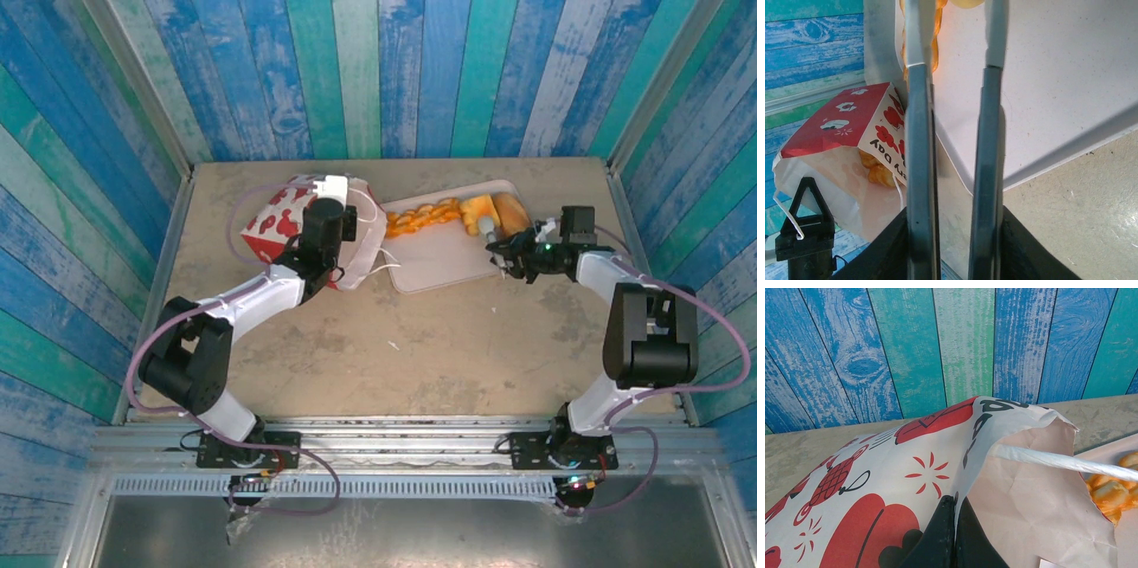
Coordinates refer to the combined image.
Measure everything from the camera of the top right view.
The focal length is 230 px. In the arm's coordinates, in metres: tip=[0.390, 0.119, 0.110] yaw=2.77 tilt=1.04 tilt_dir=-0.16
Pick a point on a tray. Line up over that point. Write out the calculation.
Tray: pixel (1056, 76)
Going straight down, the gripper lands at: (1088, 144)
Gap right in the image ≈ -0.038 m
Gap up in the image ≈ 0.025 m
Image right, in the arm's axes = (cos(yaw), sin(yaw)) = (cos(2.77), sin(2.77)) = (-0.932, 0.363)
Image up, in the arm's axes = (-sin(yaw), cos(yaw)) = (-0.363, -0.932)
Move = gap right × image right + gap up × image up = -0.038 × (-0.932, 0.363) + 0.025 × (-0.363, -0.932) = (0.026, -0.037) m
Target = tip + move = (0.390, 0.119) + (0.026, -0.037) = (0.416, 0.082) m
Distance to move = √(0.026² + (-0.037)²) = 0.045 m
Already lined up (within 0.02 m)? 0.045 ≥ 0.02, so no
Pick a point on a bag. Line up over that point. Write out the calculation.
Bag: pixel (841, 116)
Going straight down, the gripper lands at: (1088, 144)
Gap right in the image ≈ -0.312 m
Gap up in the image ≈ -0.110 m (measured parallel to the ground, though from here the point appears above the landing spot)
Image right, in the arm's axes = (cos(yaw), sin(yaw)) = (cos(2.77), sin(2.77)) = (-0.932, 0.363)
Image up, in the arm's axes = (-sin(yaw), cos(yaw)) = (-0.363, -0.932)
Move = gap right × image right + gap up × image up = -0.312 × (-0.932, 0.363) + (-0.110) × (-0.363, -0.932) = (0.331, -0.011) m
Target = tip + move = (0.390, 0.119) + (0.331, -0.011) = (0.721, 0.108) m
Distance to move = √(0.331² + (-0.011)²) = 0.331 m
Already lined up (within 0.02 m)? 0.331 ≥ 0.02, so no
